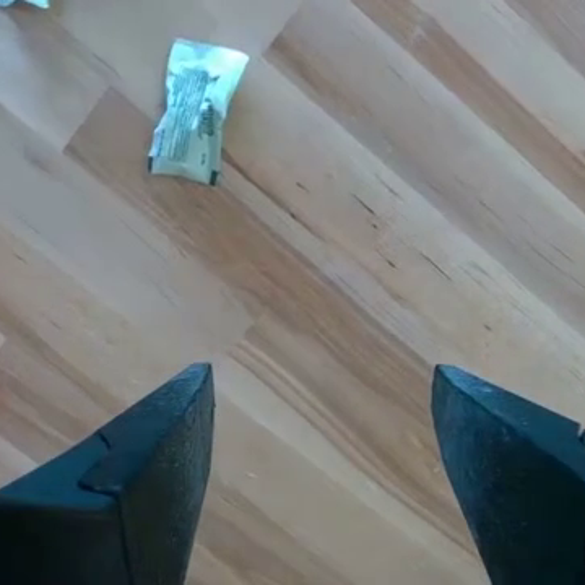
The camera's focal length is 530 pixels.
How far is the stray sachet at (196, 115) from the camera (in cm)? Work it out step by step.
Actual size ≈ 5.9 cm
Edge pixels: (184, 176), (211, 45)
Apparent size = √((211 - 184)² + (176 - 45)²) = 134 px
Distance = focal length × actual size / apparent size = 530 × 5.9 / 134 = 23.3 cm
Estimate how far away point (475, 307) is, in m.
0.259
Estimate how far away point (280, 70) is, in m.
0.240
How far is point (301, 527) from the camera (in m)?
0.277
